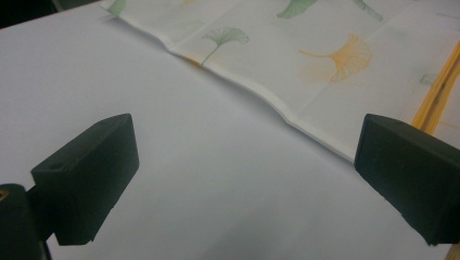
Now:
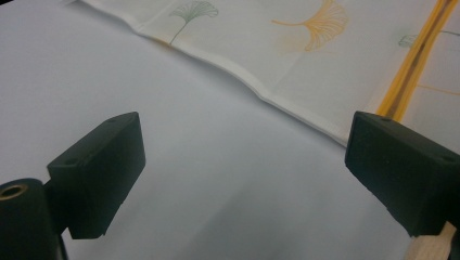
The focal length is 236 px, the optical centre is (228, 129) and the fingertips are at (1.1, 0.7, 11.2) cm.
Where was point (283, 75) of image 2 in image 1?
[309, 102]
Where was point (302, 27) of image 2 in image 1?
[328, 59]
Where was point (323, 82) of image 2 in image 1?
[348, 113]
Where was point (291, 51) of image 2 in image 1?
[317, 80]
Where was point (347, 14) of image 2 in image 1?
[371, 51]
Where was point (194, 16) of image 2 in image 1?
[226, 41]
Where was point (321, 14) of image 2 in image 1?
[347, 49]
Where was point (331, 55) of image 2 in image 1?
[356, 88]
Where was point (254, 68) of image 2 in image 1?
[281, 93]
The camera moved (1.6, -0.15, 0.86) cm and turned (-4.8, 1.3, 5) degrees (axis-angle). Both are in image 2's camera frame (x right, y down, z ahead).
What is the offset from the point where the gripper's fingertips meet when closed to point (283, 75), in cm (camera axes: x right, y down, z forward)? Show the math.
Same point in image 1: (309, 102)
Lens distortion: small
With the camera's turn undone = (309, 102) rotated by (4.8, -1.3, -5) degrees = (301, 75)
Parallax in x = 301 − 283 = 18 px
Pixels from centre = 301 − 228 = 73 px
Depth = (focal length × move right − pixels from centre × move ahead) / parallax = (236 × 1.6 − 73 × 0.86) / 18 = (377.6 − 62.78) / 18 = 314.82 / 18 = 17.5 cm
Right of the camera = (x − centre x) × depth / focal length = (283 − 228) × 17.5 / 236 = 4.1 cm
Down from the camera = (y − centre y) × depth / focal length = (75 − 129) × 17.5 / 236 = -4.0 cm
Offset = (right, down, depth) − fingertips = (4.1, -4.0, 17.5) − (1.1, 0.7, 11.2) = (3.0, -4.7, 6.3) cm
Between the fingers? no
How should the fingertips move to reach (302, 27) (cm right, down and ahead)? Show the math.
Same point in image 1: (328, 59)
Lens distortion: small
With the camera's turn undone = (328, 59) rotated by (4.8, -1.3, -5) degrees = (317, 29)
Parallax in x = 317 − 302 = 15 px
Pixels from centre = 317 − 228 = 89 px
Depth = (focal length × move right − pixels from centre × move ahead) / parallax = (236 × 1.6 − 89 × 0.86) / 15 = (377.6 − 76.54) / 15 = 301.06 / 15 = 20.1 cm
Right of the camera = (x − centre x) × depth / focal length = (302 − 228) × 20.1 / 236 = 6.3 cm
Down from the camera = (y − centre y) × depth / focal length = (27 − 129) × 20.1 / 236 = -8.7 cm
Offset = (right, down, depth) − fingertips = (6.3, -8.7, 20.1) − (1.1, 0.7, 11.2) = (5.2, -9.4, 8.9) cm
Between the fingers? no
